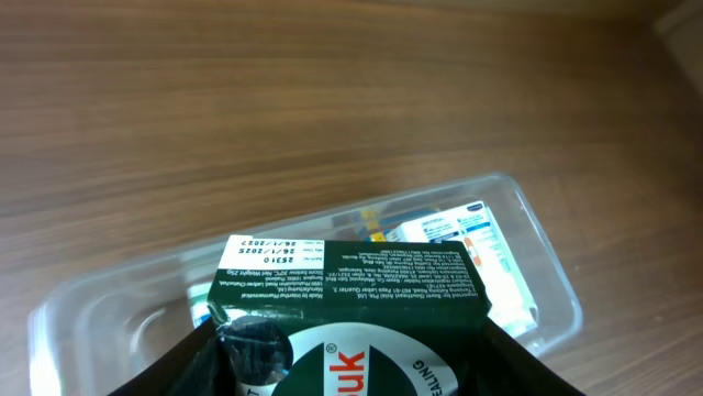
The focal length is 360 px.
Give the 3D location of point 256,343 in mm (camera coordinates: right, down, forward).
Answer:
(-20, 30, 74)

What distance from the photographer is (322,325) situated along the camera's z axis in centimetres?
7.2

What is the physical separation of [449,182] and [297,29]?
24.7 cm

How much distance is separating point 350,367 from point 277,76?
0.351m

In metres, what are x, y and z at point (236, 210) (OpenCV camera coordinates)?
(-0.099, 0.010, 0.306)

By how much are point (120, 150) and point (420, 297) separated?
1.010 ft

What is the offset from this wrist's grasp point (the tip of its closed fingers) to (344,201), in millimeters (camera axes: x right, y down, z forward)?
(-6, -31, 247)

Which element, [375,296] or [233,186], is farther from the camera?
[233,186]

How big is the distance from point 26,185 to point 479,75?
497 millimetres

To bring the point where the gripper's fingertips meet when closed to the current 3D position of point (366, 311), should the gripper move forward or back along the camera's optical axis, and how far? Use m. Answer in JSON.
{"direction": "back", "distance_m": 0.023}

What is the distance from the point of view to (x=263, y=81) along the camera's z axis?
36.7cm

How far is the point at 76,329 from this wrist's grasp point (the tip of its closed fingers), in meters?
0.154

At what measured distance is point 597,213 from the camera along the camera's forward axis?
1.482ft

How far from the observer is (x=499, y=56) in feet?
1.692

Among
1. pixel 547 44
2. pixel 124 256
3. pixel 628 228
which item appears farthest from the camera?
pixel 547 44

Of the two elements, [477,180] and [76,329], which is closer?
[76,329]

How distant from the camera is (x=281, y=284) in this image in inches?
3.06

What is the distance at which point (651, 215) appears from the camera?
48.8cm

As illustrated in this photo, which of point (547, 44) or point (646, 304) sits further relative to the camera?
point (547, 44)

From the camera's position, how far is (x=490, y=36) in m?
0.528

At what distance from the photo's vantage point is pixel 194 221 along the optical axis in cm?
29.2

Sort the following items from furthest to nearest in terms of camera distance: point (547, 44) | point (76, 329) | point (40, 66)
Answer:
point (547, 44)
point (40, 66)
point (76, 329)

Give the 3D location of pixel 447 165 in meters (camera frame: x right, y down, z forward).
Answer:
(0.108, -0.038, 0.402)

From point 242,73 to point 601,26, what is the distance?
2.209 ft

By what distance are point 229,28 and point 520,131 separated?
1.229 ft

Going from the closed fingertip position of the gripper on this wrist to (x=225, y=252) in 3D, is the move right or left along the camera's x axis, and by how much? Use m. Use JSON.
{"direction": "left", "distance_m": 0.029}

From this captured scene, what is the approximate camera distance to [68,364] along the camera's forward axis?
0.533ft
